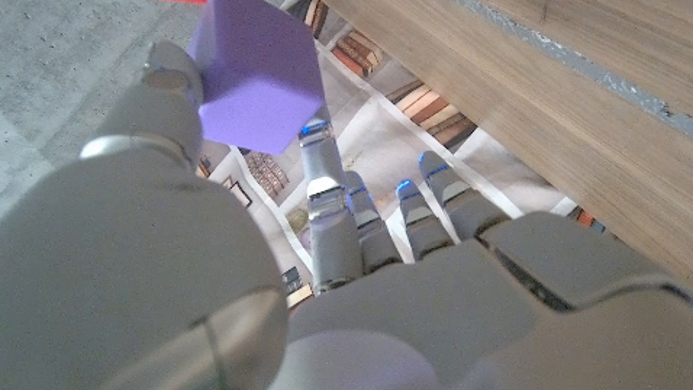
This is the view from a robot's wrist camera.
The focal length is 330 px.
Give the depth of point (334, 206) relative to the camera. In cm, please. -> 13.7 centimeters
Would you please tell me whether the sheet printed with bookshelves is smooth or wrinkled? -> Wrinkled.
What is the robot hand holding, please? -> A purple block.
Going by depth from the camera, is point (442, 21) the nearer one relative to the purple block at pixel (257, 61)? -> no
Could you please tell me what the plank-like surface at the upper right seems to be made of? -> It seems to be made of wood.
